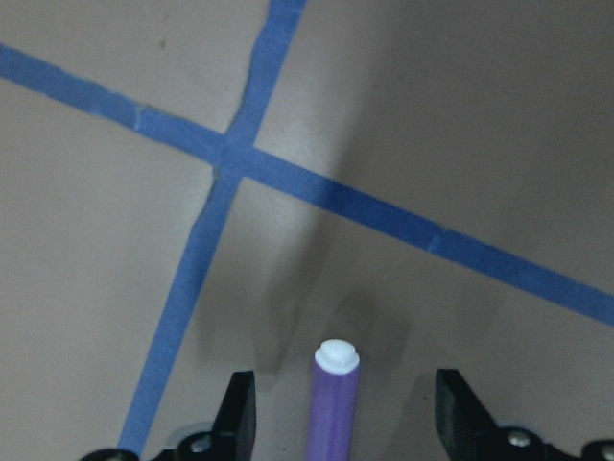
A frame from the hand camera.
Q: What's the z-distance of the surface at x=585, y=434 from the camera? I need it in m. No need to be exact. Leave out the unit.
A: 0.17
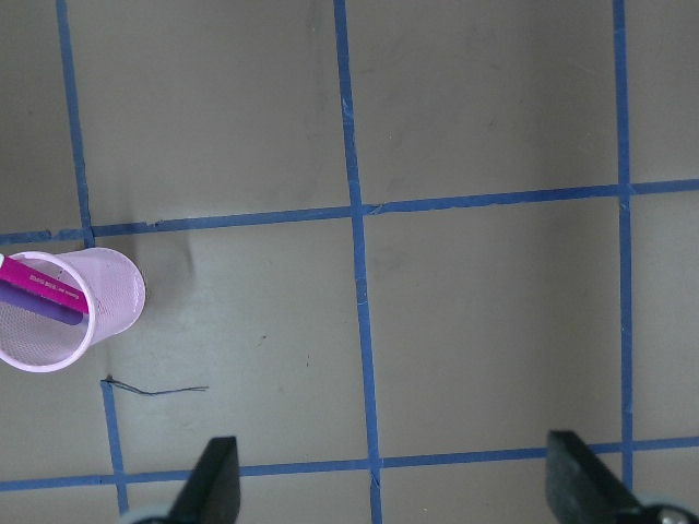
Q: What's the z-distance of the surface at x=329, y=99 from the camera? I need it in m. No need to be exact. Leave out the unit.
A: 0.44
